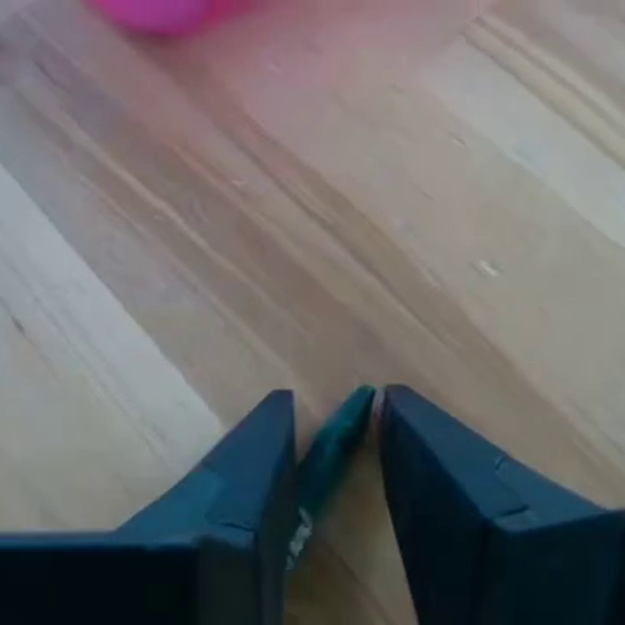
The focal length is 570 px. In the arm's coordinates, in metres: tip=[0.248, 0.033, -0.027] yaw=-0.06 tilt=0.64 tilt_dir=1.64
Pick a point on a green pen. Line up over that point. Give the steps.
Green pen: pixel (332, 447)
Where the gripper would land: (334, 411)
Offset right in the picture ≈ -0.001 m
Offset up in the picture ≈ -0.007 m
Picture right, in the arm's axes = (cos(yaw), sin(yaw)) = (cos(-0.06), sin(-0.06)) = (0.998, -0.060)
Picture up, in the arm's axes = (-sin(yaw), cos(yaw)) = (0.060, 0.998)
Move = offset right × picture right + offset up × picture up = -0.001 × (0.998, -0.060) + (-0.007) × (0.060, 0.998) = (-0.001, -0.007) m
Target = tip + move = (0.248, 0.033) + (-0.001, -0.007) = (0.247, 0.026) m
Length of the move = √((-0.001)² + (-0.007)²) = 0.007 m
Already lined up (within 0.02 m)? 0.007 < 0.02, so yes
